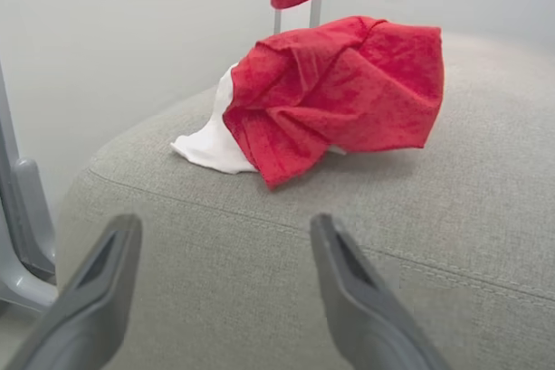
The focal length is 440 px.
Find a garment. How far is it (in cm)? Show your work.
Location: (338, 80)
Edges: (225, 124), (442, 65)
Span in pixels = √((442 − 225)² + (124 − 65)²) = 225 px
True span ≈ 17.3 cm
Distance = focal length × true span ÷ span in pixels = 440 × 17.3 ÷ 225 = 33.8 cm
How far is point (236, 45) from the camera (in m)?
1.245
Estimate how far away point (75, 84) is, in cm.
71.7
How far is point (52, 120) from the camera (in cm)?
69.0
